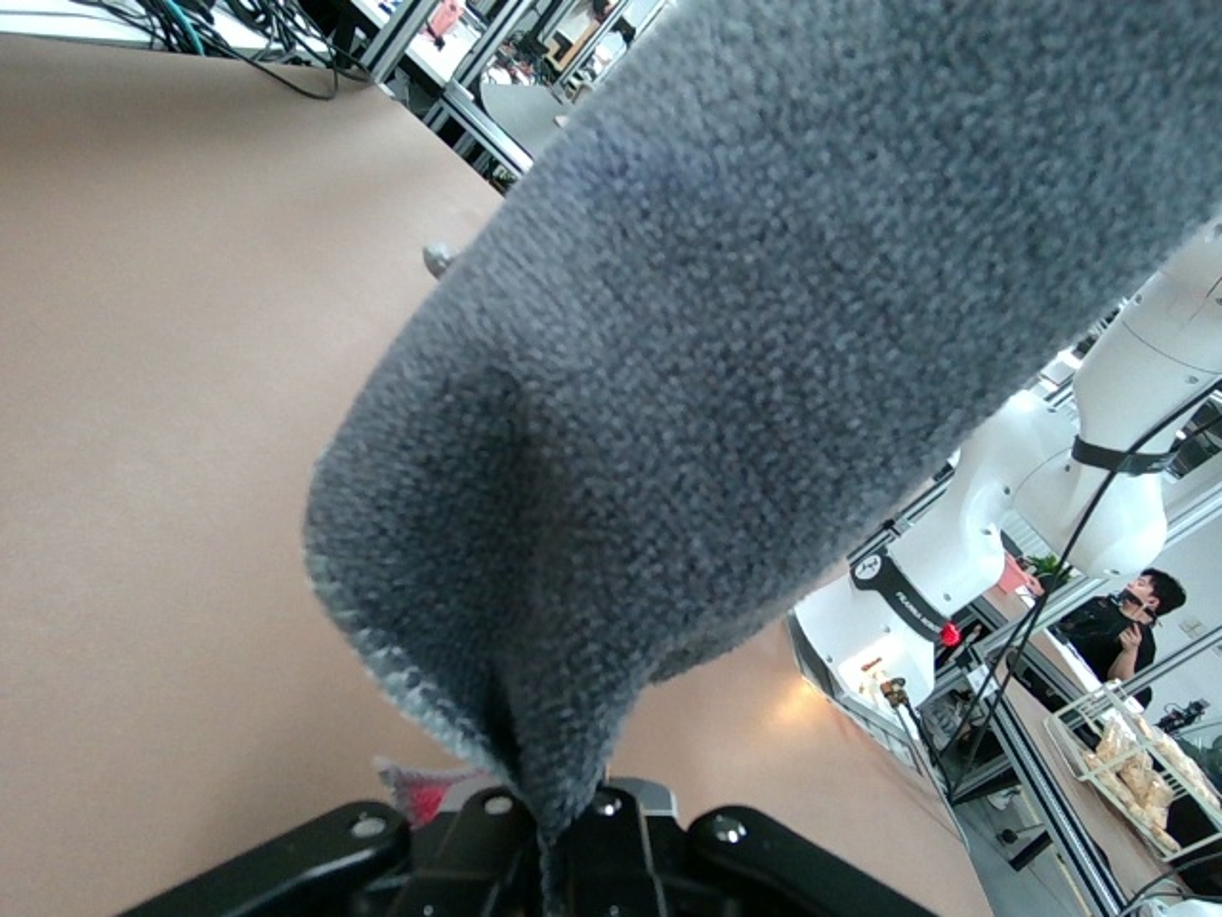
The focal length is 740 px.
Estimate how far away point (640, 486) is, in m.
0.101
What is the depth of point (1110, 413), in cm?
70.8
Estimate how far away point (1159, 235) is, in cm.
9.2
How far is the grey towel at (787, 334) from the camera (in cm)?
9.9
